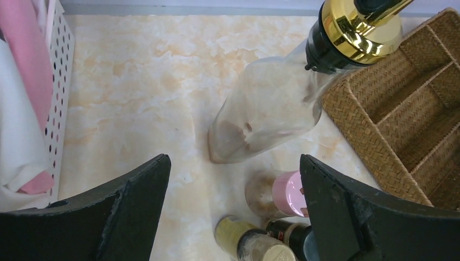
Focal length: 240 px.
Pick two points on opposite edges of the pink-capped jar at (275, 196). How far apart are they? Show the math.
Physical size ≈ 7.0 cm
Opposite edges: (274, 170), (277, 218)
Size in pixels = √((277 - 274)² + (218 - 170)²) = 48 px
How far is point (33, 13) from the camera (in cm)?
21.8
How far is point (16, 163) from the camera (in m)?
0.155
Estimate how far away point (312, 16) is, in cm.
44.9
